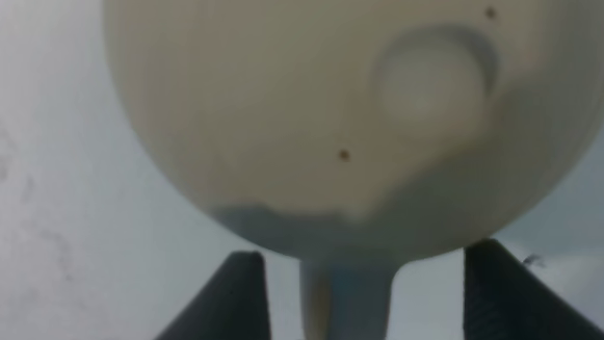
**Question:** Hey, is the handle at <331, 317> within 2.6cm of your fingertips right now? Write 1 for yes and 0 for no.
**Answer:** 1

